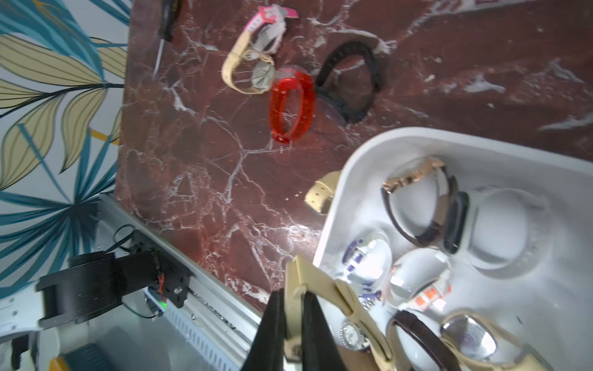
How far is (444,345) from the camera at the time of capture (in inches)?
6.79

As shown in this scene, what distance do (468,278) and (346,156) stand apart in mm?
148

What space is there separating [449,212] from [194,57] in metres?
0.415

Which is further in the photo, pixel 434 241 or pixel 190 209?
pixel 190 209

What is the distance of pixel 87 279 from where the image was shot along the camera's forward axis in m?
0.296

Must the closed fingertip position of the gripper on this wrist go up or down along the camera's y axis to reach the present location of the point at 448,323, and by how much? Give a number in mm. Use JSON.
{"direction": "down", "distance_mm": 67}

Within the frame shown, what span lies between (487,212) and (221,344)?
0.386 m

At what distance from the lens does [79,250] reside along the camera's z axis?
56.6 cm

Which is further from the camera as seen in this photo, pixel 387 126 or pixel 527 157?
pixel 387 126

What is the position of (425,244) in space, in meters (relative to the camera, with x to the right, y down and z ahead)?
(0.119, 0.051, 0.184)

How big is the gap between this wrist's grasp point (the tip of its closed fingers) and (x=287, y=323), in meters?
0.018

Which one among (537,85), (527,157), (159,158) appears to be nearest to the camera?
(527,157)

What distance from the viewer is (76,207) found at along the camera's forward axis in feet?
1.759

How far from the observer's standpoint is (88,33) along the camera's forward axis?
0.474m

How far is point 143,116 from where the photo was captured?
0.447 meters

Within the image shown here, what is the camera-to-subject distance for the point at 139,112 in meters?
0.454

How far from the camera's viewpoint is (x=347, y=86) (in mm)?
230

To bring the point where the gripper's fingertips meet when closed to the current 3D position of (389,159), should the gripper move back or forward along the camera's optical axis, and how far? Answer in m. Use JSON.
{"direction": "forward", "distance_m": 0.091}

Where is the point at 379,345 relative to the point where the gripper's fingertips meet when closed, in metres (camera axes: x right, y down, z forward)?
(0.043, 0.025, 0.009)

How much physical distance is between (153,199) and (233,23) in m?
0.347

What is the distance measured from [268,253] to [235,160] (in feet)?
0.449

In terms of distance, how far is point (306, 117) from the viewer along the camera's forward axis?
0.233 meters

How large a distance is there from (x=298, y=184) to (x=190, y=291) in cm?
29.1

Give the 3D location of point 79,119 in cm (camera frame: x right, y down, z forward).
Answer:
(-50.5, -13.9, 49.6)

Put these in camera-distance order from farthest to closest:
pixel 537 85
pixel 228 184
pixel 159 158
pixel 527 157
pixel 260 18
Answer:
pixel 159 158 → pixel 228 184 → pixel 260 18 → pixel 537 85 → pixel 527 157

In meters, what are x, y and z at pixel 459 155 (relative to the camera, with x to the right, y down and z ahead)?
(0.122, -0.018, 0.151)

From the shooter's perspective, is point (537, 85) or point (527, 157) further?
point (537, 85)
